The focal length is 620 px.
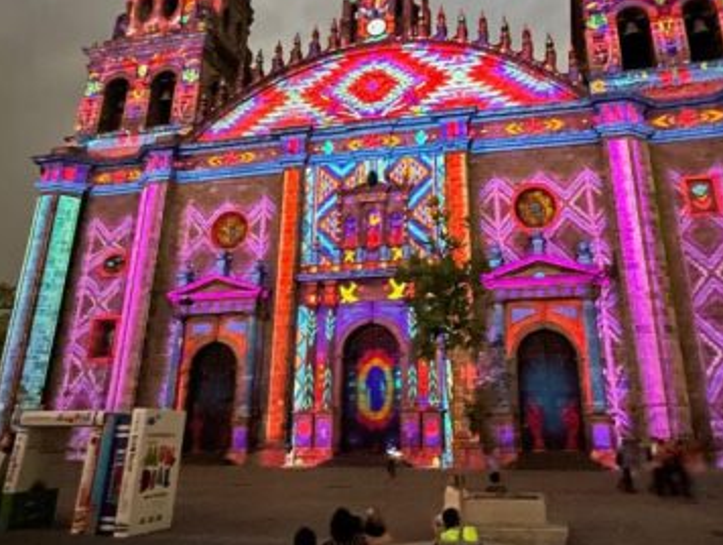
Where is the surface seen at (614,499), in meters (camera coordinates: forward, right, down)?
(14.38, 5.67, 4.85)

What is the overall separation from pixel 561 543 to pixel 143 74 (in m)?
27.6

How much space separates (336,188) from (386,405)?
822 cm

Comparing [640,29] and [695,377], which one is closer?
[695,377]

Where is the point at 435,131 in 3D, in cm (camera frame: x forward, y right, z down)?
(2330, 293, -558)

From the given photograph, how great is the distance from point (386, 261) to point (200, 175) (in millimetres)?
9313

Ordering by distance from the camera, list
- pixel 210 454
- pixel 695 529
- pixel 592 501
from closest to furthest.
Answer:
pixel 695 529 → pixel 592 501 → pixel 210 454

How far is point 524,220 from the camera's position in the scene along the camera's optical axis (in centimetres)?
2212

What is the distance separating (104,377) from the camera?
25610 mm

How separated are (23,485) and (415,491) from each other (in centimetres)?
841

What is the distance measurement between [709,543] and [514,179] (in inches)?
586

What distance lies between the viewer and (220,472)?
2099cm

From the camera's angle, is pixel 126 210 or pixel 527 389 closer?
pixel 527 389

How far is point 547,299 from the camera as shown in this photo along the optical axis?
20.9 m

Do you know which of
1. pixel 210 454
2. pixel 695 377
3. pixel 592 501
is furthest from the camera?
pixel 210 454

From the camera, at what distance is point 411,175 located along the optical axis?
23501mm

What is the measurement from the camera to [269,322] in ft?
79.2

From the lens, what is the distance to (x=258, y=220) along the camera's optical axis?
25.3m

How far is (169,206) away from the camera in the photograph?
1045 inches

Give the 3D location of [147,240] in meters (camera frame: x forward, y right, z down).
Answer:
(25.80, -8.44, -1.52)

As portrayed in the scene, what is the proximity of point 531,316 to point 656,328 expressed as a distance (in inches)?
156

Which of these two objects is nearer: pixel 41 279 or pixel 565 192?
pixel 565 192

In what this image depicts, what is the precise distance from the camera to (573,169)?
860 inches
